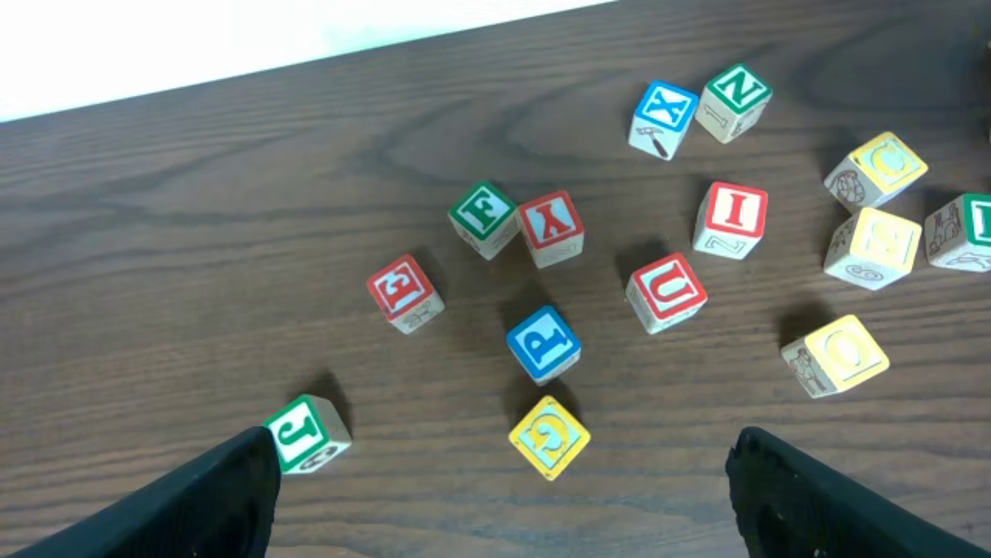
Q1. Before I do anything, I need to know how wide the red-lettered cube at (552, 225) is. (in cm) Return JSON.
A1. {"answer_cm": 3.2}

Q2. Before I do anything, I need to know how wide the red-lettered block at (404, 293) is. (in cm) Return JSON.
A2. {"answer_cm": 2.9}

Q3. Before I do anything, I need to know how wide the yellow cube at (548, 436) is. (in cm) Return JSON.
A3. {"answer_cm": 3.0}

Q4. please estimate depth for the red-lettered cube at (552, 225)
(in cm) Return JSON.
A4. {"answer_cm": 28.5}

Q5. Please determine how far apart the yellow cube at (548, 436) and the red-lettered cube at (552, 225) are. (in cm) Return JSON.
A5. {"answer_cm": 11.4}

